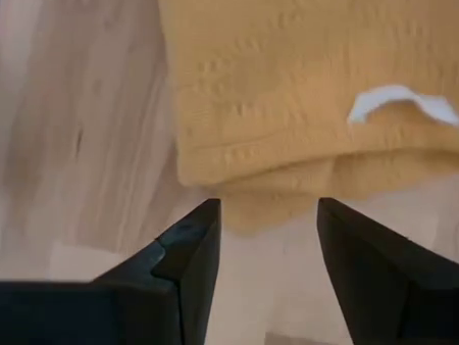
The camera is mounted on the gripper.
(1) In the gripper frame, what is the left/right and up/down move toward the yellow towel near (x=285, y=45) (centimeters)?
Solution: Right by 1.1 cm, then up by 5.3 cm
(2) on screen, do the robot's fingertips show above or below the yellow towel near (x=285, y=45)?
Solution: Below
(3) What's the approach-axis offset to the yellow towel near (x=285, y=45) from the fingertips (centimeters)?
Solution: 7.2 cm
